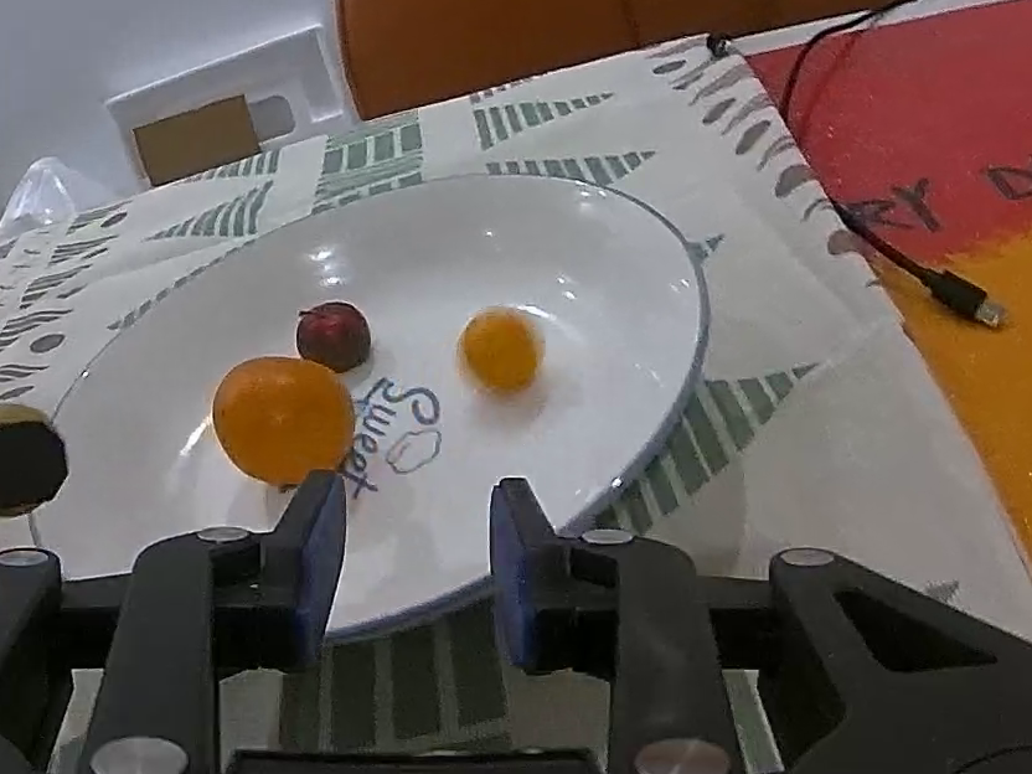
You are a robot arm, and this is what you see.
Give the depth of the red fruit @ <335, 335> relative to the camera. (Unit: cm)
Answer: Its depth is about 31.9 centimeters.
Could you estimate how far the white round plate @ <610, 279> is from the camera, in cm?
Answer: Around 28.4 centimeters.
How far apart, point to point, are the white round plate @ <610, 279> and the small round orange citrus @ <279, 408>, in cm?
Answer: Straight line: 10.8 centimeters.
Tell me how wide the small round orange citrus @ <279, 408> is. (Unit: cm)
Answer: Just about 4.3 centimeters.
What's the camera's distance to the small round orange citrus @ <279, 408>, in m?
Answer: The camera is 0.264 meters from the small round orange citrus @ <279, 408>.
